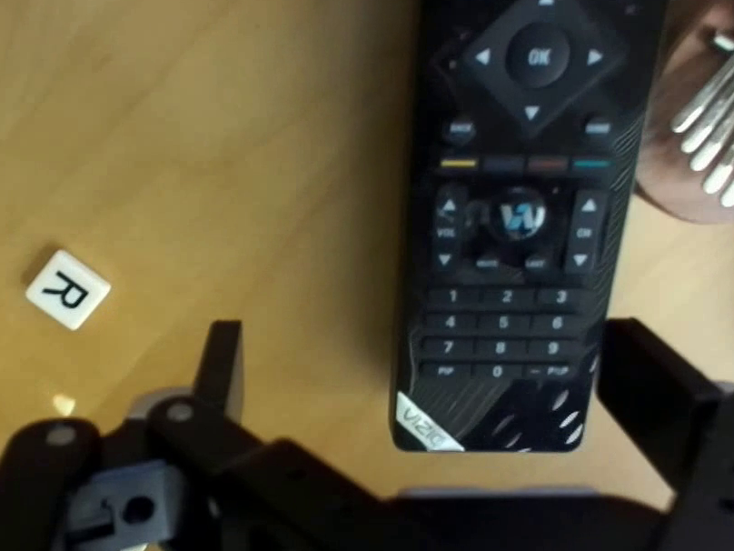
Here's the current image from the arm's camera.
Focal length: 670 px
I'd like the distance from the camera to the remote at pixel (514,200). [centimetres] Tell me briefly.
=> 16.2 cm, roughly.
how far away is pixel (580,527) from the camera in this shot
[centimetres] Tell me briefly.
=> Depth: 9.3 cm.
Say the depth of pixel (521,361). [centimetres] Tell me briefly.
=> About 18.0 cm.
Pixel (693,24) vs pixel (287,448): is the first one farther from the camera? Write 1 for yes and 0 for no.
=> 1
